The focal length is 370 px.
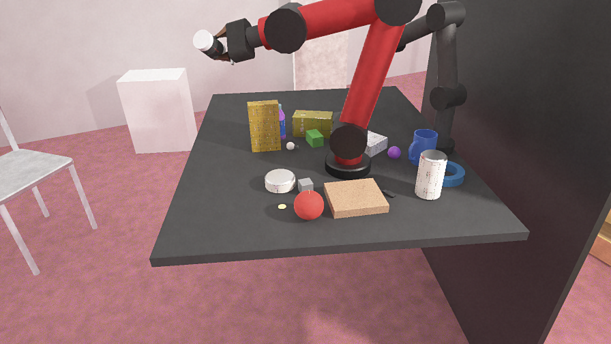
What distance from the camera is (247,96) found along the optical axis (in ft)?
5.627

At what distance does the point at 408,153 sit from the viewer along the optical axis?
110.6cm

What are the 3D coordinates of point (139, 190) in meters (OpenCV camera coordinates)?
(-1.132, 0.128, 2.546)

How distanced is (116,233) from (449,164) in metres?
1.894

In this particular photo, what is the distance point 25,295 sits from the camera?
1781 millimetres

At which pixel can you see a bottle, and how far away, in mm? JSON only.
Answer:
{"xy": [208, 44], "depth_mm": 958}

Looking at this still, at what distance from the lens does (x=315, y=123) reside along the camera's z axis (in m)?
1.300

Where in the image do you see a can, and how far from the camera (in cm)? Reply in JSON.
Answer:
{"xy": [279, 181], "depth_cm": 102.0}

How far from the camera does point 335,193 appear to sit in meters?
0.984

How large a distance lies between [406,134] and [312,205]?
0.604 metres

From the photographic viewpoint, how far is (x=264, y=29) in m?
0.907

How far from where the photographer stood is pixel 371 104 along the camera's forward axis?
3.266 ft

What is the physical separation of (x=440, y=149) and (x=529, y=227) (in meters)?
0.341

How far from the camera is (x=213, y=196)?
1026 mm

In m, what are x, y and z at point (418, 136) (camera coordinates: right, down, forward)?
(0.335, -0.106, 1.107)

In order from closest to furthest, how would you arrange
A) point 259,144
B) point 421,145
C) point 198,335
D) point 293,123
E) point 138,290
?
point 421,145 < point 259,144 < point 293,123 < point 198,335 < point 138,290

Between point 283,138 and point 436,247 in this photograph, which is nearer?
point 283,138

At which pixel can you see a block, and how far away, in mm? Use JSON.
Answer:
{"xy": [314, 138], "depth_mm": 1246}

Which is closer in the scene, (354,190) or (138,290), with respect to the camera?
(354,190)

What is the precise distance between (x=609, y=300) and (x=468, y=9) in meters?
1.450
